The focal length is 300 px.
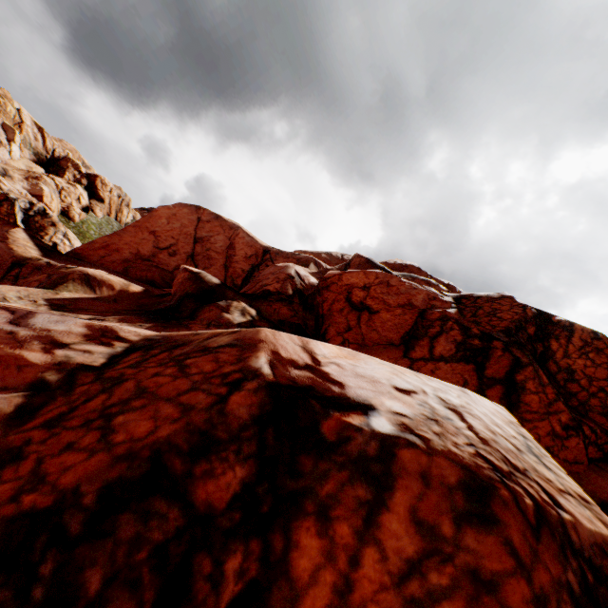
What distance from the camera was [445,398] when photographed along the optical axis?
19.7ft

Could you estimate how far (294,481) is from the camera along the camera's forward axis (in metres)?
3.68

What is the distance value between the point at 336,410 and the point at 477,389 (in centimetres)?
1094

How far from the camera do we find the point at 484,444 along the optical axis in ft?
14.9

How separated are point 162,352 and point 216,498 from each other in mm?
2832

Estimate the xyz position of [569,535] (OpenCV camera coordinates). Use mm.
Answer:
(3209, 2796, 3674)

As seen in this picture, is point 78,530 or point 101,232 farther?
point 101,232

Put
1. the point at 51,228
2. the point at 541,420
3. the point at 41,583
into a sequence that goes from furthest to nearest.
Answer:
the point at 51,228, the point at 541,420, the point at 41,583

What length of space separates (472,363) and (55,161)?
63.9m

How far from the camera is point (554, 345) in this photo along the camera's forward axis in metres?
14.0

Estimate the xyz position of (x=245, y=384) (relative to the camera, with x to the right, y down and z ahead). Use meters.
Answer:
(-0.80, 1.11, 4.19)

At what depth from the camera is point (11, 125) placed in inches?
1646

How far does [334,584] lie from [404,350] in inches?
434

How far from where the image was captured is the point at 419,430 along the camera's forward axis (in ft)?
14.0

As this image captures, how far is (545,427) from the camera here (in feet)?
38.5

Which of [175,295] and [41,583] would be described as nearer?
[41,583]

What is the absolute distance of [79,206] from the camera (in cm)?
4619

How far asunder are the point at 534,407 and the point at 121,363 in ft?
46.5

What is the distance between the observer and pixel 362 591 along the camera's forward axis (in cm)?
315

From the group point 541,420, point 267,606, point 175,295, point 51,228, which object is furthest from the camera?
point 51,228

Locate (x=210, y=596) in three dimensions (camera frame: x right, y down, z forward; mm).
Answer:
(-943, 2943, 3062)

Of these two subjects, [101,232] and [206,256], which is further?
[101,232]

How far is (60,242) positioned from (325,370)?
30404 mm
